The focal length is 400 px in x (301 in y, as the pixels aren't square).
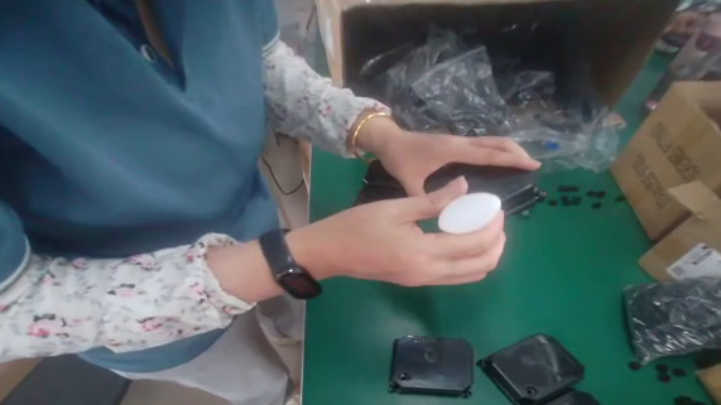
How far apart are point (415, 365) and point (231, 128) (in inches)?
13.84

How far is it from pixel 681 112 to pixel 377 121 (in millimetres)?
441

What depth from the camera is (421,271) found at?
23.3 cm

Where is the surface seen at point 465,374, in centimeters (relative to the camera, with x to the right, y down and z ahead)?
(11.5, 24.8, 38.9)

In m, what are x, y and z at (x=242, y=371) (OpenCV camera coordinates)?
(-0.208, 0.382, 0.634)

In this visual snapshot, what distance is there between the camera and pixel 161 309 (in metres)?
0.233

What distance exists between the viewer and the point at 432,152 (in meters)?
0.401

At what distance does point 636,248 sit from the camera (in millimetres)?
578

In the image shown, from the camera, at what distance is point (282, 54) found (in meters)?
0.493

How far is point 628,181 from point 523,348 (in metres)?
0.459

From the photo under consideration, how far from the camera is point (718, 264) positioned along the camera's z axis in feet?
1.429

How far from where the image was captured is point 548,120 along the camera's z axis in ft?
2.726

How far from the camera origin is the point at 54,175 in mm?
241

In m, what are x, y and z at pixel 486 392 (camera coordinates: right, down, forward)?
(0.142, 0.281, 0.391)

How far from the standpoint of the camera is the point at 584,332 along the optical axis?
0.459m
